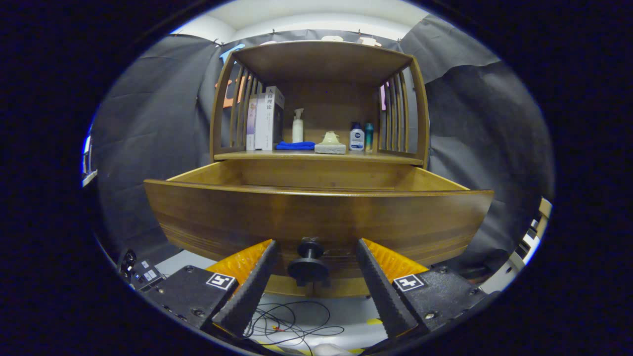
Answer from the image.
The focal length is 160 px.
Prompt: Camera distance of the spot at [247, 72] (inches)? Number only.
Response: 16.2

Prompt: Which one is closer to the lens, the spot at [224, 271] or the spot at [208, 113], in this image?
Response: spot at [224, 271]

Prompt: Which is closest to the camera between the spot at [275, 80] and the spot at [434, 128]?
Response: spot at [275, 80]

Prompt: please estimate depth for the spot at [208, 97]
Answer in inches. Number only.
Response: 32.6

Prompt: Quick one: depth of the spot at [278, 179] (inches)? Number only.
Response: 17.3

Prompt: Tell me the distance between the spot at [247, 72] and the spot at [275, 80]. Answer in inches. Number only.
Response: 7.4

